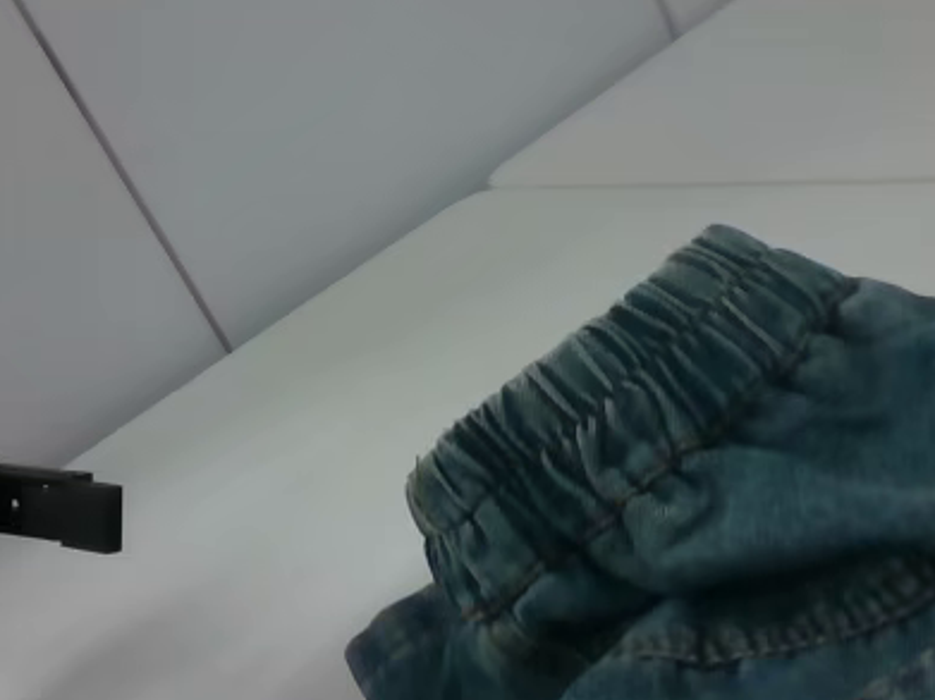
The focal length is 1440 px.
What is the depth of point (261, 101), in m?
0.898
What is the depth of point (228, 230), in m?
0.902
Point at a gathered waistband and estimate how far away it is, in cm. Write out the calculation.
Pixel: (541, 467)
Opposite edges: (566, 340), (670, 463)
Size in pixels = sqrt((670 - 566)^2 + (463 - 340)^2) = 161 px
Actual size ≈ 4.4 cm
Distance from the camera = focal length * actual size / size in pixels = 1440 * 4.4 / 161 = 39.4 cm
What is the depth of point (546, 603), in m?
0.385
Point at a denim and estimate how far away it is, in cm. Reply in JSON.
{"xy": [754, 653], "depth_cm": 34.4}
